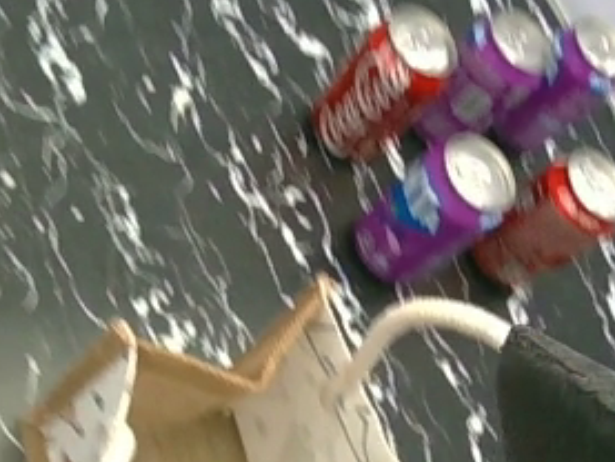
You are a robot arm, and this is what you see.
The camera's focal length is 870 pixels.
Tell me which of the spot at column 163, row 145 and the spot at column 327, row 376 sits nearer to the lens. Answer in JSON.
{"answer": "spot at column 327, row 376"}
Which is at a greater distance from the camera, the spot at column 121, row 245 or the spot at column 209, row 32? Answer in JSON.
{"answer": "spot at column 209, row 32"}
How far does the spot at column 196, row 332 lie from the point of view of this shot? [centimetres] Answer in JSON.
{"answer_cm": 55.3}
